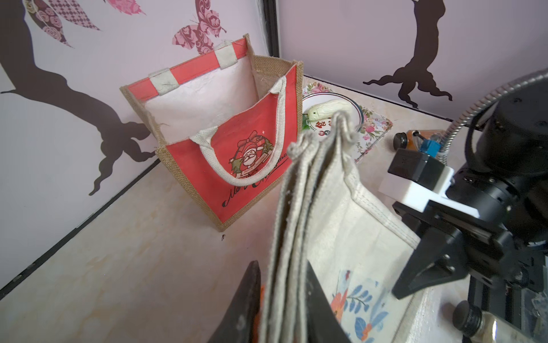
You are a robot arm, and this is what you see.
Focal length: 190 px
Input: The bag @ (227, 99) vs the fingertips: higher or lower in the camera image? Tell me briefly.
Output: In the camera image, the bag @ (227, 99) appears higher than the fingertips.
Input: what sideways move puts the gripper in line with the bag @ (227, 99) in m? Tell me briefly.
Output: 0.110 meters to the left, roughly.
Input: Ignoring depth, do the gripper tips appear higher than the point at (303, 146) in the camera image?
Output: No.
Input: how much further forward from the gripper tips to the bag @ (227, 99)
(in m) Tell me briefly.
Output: Estimated 0.386 meters.
